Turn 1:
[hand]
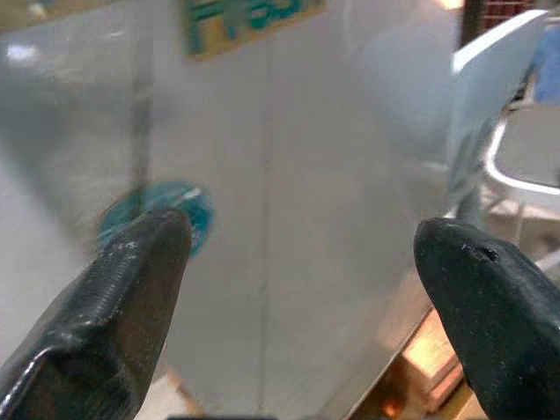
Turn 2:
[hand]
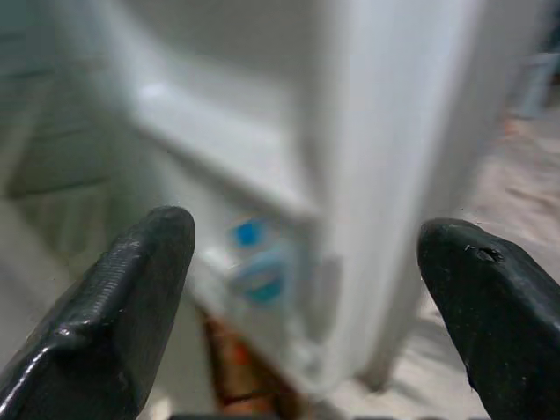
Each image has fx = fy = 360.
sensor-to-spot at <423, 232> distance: 100 millimeters
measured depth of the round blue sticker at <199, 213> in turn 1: 235 millimeters
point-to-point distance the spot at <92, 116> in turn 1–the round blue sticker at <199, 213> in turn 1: 87 millimeters
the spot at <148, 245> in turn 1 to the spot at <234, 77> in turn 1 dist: 170 millimeters
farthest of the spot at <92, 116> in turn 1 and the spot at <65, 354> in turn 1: The spot at <92, 116> in turn 1
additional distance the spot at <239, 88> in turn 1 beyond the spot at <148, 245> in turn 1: 150 millimeters
